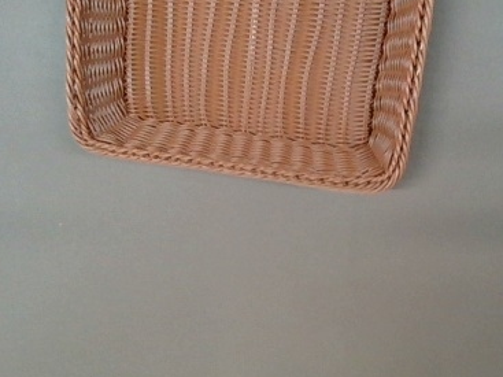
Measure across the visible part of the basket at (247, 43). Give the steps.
True size ~ 34.5 cm
Edges: (68, 18), (422, 65)
Size in pixels = sqrt((422 - 68)**2 + (65 - 18)**2) = 357 px
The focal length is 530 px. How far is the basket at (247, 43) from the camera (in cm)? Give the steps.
Depth = focal length * true size / size in pixels = 530 * 34.5 / 357 = 51.2 cm
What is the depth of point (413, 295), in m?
0.63
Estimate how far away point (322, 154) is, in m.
0.58
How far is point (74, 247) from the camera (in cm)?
63.9
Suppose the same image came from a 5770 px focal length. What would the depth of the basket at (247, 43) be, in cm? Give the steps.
Depth = focal length * true size / size in pixels = 5770 * 34.5 / 357 = 557.6 cm
